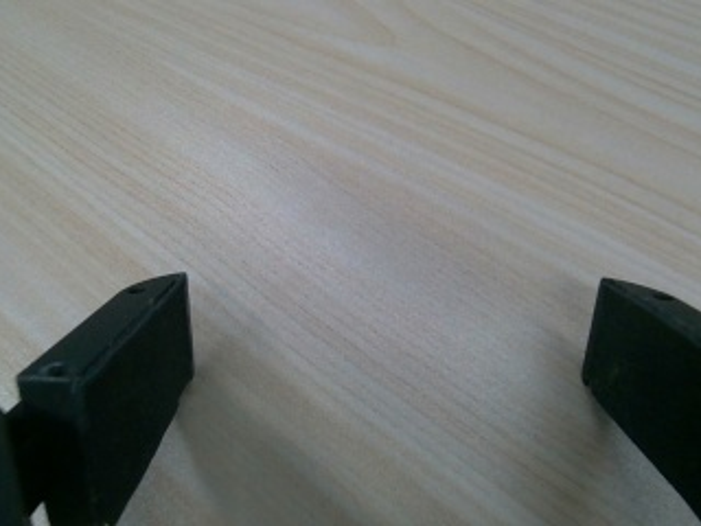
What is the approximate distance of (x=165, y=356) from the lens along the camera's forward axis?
0.072 meters

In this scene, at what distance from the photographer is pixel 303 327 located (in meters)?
0.107

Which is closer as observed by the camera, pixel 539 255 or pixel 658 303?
pixel 658 303

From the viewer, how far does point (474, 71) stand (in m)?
0.148

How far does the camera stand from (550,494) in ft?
0.301

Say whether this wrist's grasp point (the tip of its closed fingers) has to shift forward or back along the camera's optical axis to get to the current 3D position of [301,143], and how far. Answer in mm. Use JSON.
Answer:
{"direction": "forward", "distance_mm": 20}

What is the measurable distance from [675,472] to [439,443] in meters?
0.040

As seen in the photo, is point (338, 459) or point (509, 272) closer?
point (338, 459)

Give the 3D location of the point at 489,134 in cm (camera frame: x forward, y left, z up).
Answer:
(13.5, -3.9, 3.6)

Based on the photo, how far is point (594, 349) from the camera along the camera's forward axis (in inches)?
3.67

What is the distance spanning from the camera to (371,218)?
12.1cm

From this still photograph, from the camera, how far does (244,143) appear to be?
0.132 meters

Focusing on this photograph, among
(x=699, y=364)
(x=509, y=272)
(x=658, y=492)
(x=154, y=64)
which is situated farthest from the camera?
(x=154, y=64)

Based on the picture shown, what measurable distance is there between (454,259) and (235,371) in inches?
2.25

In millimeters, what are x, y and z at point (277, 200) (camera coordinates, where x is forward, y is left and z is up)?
(123, 19, 16)

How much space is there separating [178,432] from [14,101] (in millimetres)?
114

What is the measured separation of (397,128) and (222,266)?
0.063 meters

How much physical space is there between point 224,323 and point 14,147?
8.4 centimetres

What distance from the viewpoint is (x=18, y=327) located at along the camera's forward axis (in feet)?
0.347

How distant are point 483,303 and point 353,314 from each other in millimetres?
30

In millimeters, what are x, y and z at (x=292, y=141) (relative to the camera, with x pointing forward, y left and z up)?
(133, 16, 34)

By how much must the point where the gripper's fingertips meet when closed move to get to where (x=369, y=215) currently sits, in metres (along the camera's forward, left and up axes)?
(0.009, 0.002, 0.018)

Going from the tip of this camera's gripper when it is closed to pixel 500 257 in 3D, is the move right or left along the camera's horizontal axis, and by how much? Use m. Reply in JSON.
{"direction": "right", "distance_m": 0.030}

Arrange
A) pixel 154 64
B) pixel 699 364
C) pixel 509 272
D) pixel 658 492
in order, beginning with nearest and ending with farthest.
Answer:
pixel 699 364, pixel 658 492, pixel 509 272, pixel 154 64

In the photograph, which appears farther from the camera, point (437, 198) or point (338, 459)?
point (437, 198)

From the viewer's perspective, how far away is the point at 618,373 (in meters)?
0.080

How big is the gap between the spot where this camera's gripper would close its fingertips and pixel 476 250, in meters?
0.026
